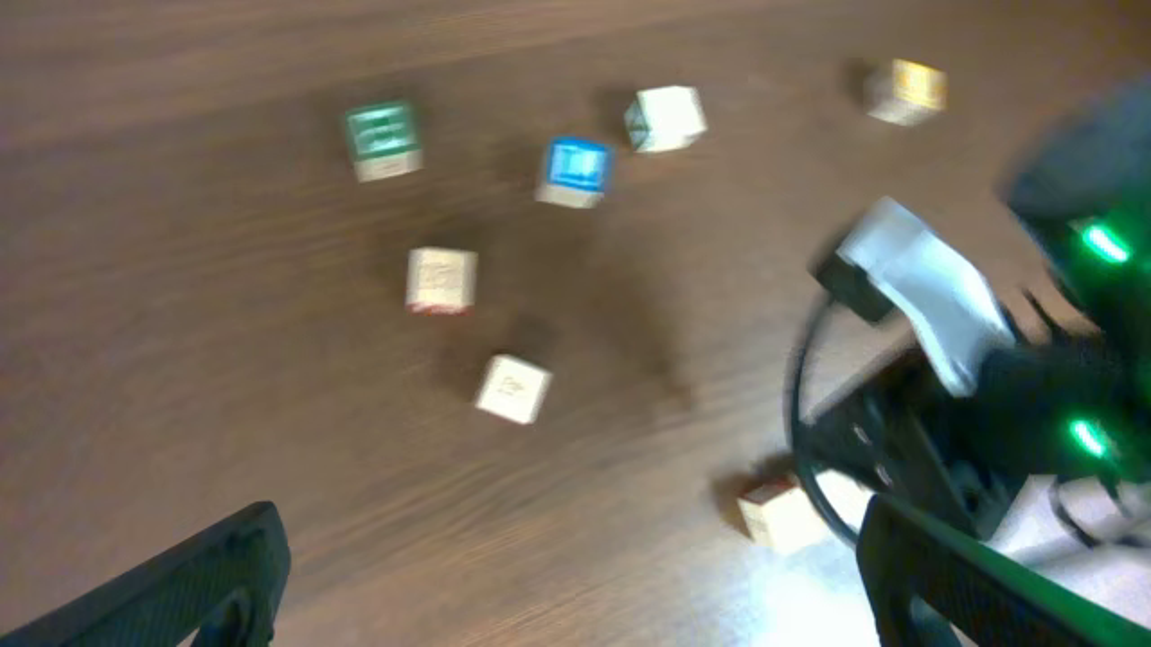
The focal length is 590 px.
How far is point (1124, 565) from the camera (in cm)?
45.3
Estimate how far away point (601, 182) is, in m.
0.350
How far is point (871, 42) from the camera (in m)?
0.459
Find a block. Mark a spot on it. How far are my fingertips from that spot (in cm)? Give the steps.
Where the fingertips would meet: pixel (571, 531), depth ≈ 9.5 cm
Block: pixel (382, 126), depth ≈ 32.3 cm
Ahead = object depth - fingertip depth = 32.3 - 9.5 = 22.8 cm
Right of the fingertips ≈ -10.7 cm
Down from the fingertips ≈ -14.4 cm
Straight-line distance = √(ahead² + right² + down²) = √(22.8² + (-10.7)² + (-14.4)²) = 29.0 cm
